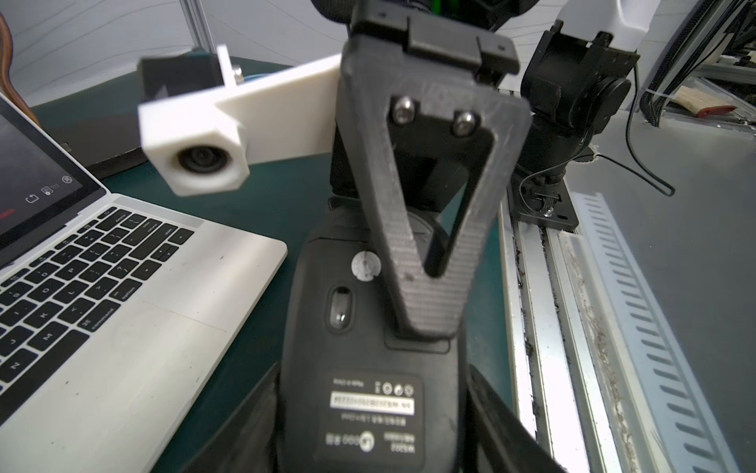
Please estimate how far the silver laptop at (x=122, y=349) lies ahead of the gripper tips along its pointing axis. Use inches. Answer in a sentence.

The remaining forward travel before the fingers are even with the silver laptop at (x=122, y=349) is 2.5 inches.

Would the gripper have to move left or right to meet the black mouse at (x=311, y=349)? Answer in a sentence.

Relative to the end effector, the black mouse at (x=311, y=349) falls on the left.

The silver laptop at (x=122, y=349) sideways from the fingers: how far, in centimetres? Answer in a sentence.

The arm's lateral step to align the jaws with the silver laptop at (x=122, y=349) is 17.0 centimetres to the left.

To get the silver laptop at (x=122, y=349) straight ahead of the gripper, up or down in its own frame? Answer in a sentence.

For pointing at the silver laptop at (x=122, y=349), the required vertical shift in the gripper frame is down.

